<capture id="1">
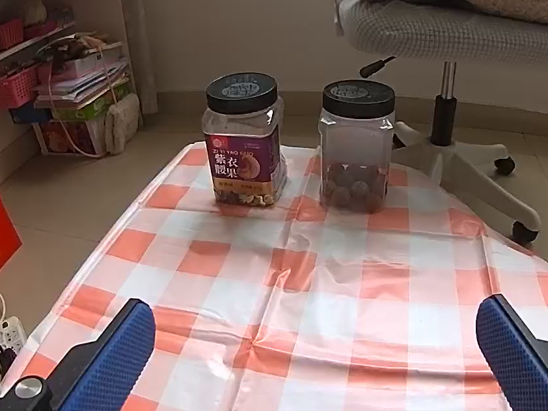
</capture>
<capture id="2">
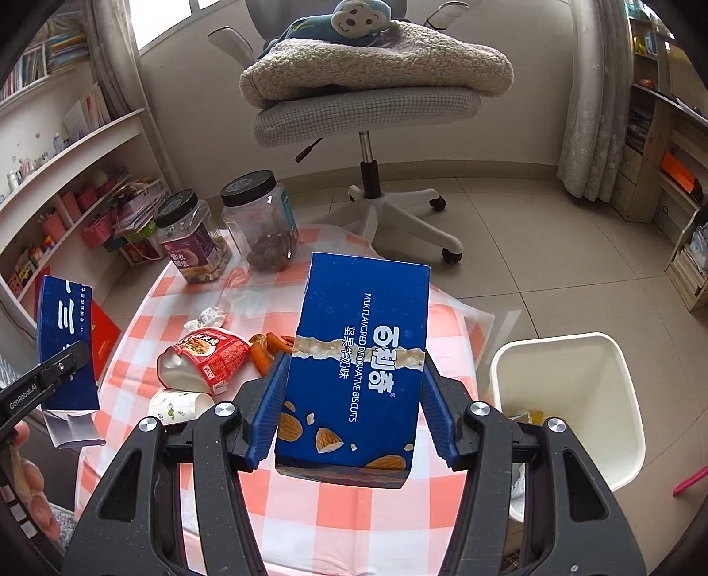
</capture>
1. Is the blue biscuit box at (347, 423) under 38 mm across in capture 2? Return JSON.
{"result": false}
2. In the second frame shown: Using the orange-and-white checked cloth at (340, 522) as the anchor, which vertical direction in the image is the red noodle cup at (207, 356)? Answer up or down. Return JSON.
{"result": "up"}
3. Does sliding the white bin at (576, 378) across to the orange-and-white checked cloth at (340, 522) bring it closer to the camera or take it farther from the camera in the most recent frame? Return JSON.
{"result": "closer"}
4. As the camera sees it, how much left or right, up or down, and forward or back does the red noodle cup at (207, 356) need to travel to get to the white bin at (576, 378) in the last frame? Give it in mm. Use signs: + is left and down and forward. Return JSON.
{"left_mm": -535, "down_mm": 61, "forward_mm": 17}
